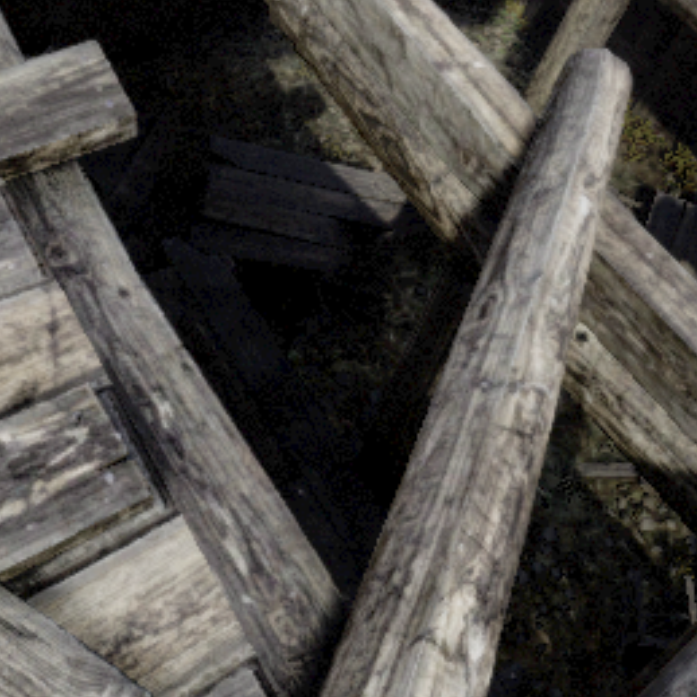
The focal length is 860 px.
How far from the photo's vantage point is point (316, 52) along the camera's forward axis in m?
5.47

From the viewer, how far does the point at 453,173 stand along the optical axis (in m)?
4.85

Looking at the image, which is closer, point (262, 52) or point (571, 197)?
point (571, 197)

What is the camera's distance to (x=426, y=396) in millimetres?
5724

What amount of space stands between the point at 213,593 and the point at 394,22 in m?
3.44

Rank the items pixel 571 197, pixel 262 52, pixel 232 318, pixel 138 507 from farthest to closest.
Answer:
pixel 262 52 → pixel 232 318 → pixel 571 197 → pixel 138 507

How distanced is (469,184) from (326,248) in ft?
17.0

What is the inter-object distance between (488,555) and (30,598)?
132 cm

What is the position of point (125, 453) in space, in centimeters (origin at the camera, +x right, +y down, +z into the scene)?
(-67, 30, 283)

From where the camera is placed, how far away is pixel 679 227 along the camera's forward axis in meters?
10.0

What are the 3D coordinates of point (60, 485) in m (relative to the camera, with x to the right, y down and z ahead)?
(-0.84, 0.38, 2.77)

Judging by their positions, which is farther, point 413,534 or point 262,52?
point 262,52

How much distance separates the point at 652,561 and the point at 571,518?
0.86m

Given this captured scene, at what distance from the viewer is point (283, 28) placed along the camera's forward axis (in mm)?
5729

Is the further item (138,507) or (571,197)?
(571,197)

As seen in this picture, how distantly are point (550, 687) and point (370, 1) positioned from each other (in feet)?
20.1

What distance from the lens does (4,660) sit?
2.59 meters

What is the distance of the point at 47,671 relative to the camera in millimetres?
2588

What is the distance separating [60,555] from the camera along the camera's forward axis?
2795mm

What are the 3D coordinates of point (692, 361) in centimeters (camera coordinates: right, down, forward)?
(162, 5, 396)

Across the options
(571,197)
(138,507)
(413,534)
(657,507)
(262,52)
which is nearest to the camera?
(413,534)

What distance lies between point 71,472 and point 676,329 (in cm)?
270

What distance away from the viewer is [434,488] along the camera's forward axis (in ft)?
8.99
